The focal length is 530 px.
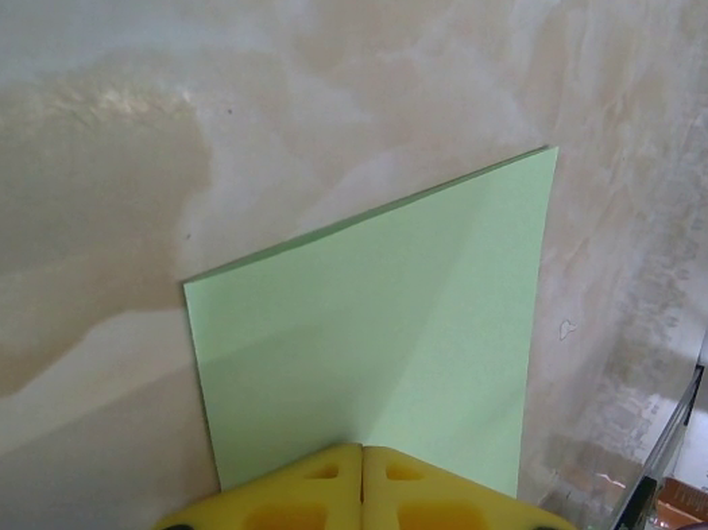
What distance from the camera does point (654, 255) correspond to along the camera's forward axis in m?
0.252

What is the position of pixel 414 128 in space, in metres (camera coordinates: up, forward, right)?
(0.022, 0.086, 0.010)

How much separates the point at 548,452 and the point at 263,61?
184 mm

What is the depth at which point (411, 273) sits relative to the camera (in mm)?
94

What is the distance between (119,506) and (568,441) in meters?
0.198

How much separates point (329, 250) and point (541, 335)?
101 millimetres

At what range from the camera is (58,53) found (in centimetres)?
4.6

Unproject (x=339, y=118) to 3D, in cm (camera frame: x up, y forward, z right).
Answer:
(2.0, 7.3, -0.2)

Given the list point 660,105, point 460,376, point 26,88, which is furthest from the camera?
point 660,105

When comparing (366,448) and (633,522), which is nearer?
(366,448)

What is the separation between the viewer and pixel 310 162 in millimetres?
71

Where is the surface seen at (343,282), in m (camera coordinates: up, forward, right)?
(-0.003, 0.082, -0.002)

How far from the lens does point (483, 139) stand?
10.3cm

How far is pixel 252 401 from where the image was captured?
0.073 m

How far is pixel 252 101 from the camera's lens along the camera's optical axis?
6.2 cm

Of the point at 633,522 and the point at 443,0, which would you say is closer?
the point at 443,0

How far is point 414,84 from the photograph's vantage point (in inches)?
3.27

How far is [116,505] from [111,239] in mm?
32

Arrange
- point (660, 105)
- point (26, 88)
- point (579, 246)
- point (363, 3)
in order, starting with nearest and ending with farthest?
point (26, 88), point (363, 3), point (579, 246), point (660, 105)

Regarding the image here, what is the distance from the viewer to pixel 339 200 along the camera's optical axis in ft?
0.252

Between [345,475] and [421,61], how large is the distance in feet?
0.210
